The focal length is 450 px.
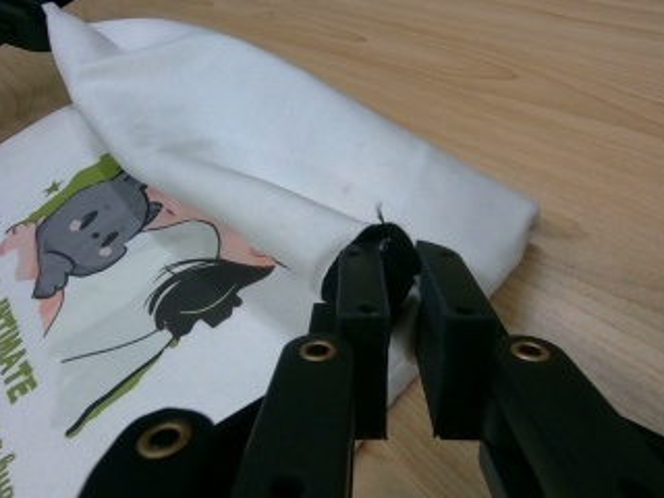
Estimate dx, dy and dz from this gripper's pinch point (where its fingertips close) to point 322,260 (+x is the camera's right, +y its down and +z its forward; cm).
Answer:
(-1.7, -0.3, 1.0)

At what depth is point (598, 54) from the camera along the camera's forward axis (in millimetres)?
190

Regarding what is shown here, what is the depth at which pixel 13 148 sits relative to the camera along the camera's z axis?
30.8 cm

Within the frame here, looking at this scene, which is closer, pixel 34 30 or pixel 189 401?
pixel 189 401

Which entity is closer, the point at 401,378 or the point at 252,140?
the point at 401,378

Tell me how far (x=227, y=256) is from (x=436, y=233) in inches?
3.43

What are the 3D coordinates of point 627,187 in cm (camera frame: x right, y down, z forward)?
(10.1, -2.1, 14.8)

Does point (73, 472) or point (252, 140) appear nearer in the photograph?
point (73, 472)

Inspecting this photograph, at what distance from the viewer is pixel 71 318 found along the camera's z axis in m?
0.196

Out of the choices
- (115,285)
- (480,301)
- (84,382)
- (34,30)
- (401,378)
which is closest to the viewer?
(480,301)

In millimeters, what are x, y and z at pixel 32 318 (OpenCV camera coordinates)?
(-132, 31, 204)

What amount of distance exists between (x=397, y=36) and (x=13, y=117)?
0.301m

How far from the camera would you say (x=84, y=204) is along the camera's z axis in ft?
0.805

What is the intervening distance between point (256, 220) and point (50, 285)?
13.1cm

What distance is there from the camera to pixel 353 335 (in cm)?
7.4

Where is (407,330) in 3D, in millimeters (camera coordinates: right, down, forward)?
(16, 17, 93)

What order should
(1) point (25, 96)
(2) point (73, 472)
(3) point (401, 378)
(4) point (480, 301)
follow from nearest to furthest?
1. (4) point (480, 301)
2. (3) point (401, 378)
3. (2) point (73, 472)
4. (1) point (25, 96)

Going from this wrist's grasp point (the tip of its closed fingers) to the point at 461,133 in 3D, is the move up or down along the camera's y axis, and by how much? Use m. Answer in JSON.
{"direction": "up", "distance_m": 0.055}

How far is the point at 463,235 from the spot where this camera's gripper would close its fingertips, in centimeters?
4.0

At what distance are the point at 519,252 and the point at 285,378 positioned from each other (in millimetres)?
95

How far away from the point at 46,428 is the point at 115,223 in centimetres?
9.8

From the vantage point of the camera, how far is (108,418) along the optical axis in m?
0.158

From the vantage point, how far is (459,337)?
7.3 centimetres

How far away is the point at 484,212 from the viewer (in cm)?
13.9

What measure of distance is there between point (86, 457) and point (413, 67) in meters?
0.217

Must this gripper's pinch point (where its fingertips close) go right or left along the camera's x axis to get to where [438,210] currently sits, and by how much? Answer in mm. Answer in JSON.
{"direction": "right", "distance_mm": 22}

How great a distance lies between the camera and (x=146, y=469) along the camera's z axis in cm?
5.2
